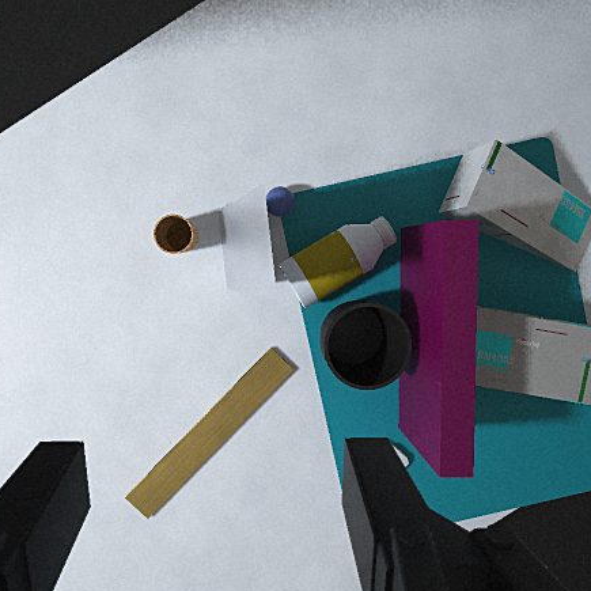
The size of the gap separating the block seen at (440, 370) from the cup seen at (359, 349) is 1.0 centimetres.
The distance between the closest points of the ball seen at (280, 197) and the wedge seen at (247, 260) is 0.5 centimetres.
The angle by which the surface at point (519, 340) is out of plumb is 90 degrees.
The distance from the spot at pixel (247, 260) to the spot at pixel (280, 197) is 10.5 centimetres.
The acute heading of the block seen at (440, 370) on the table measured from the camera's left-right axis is 90 degrees.
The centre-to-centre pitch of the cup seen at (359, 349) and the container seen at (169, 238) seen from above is 20.6 centimetres.
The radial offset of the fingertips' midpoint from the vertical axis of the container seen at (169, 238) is 9.7 centimetres.
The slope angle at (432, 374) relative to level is 90 degrees.
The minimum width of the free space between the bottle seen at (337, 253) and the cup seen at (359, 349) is 1.4 centimetres.
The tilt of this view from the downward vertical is 6 degrees.
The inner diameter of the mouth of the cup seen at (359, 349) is 7.3 centimetres.
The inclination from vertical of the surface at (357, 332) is 90 degrees.
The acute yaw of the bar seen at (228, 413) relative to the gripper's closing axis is 46 degrees.
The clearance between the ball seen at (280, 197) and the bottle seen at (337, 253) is 3.8 centimetres.
